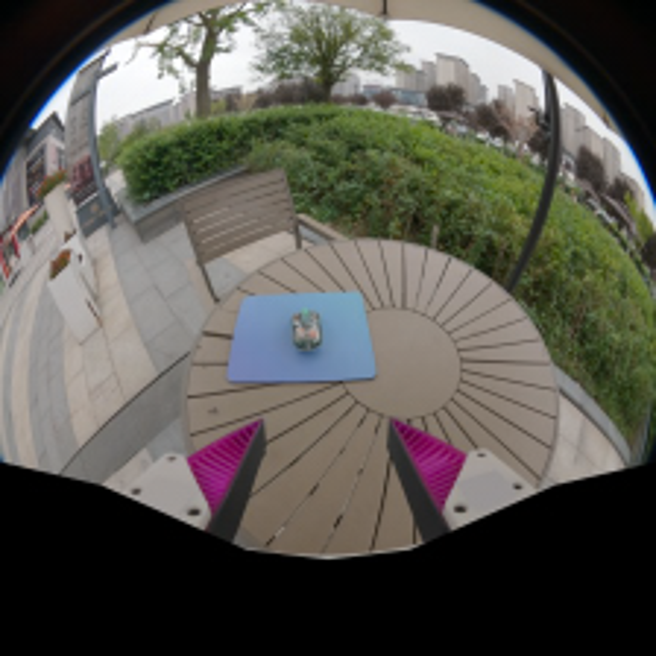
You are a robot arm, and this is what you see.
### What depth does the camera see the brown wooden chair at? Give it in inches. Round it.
about 37 in

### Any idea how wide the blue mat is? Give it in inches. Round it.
about 10 in

